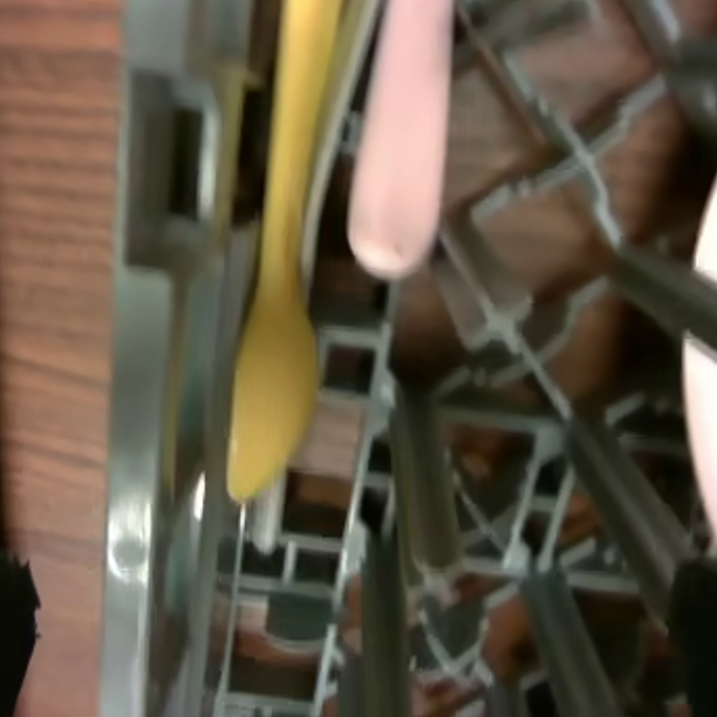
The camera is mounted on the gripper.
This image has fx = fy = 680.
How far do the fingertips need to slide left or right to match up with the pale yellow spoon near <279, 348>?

left 0.7 inches

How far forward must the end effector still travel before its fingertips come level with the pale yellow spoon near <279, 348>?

2.8 inches

